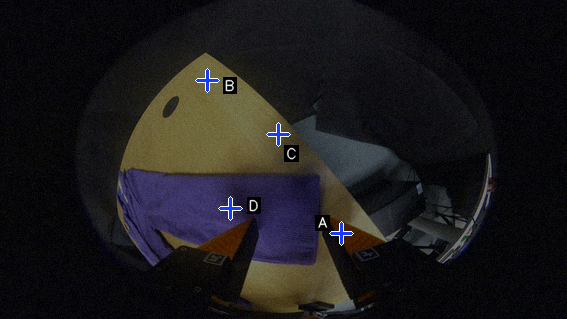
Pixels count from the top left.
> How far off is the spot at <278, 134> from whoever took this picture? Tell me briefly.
I'd say 15.4 cm.
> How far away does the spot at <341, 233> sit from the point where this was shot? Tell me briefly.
Close to 10.2 cm.
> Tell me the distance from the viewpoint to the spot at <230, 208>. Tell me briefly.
Maybe 15.1 cm.
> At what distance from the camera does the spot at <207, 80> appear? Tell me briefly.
Close to 19.0 cm.
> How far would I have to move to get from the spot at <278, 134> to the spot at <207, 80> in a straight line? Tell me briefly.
19.6 cm or so.
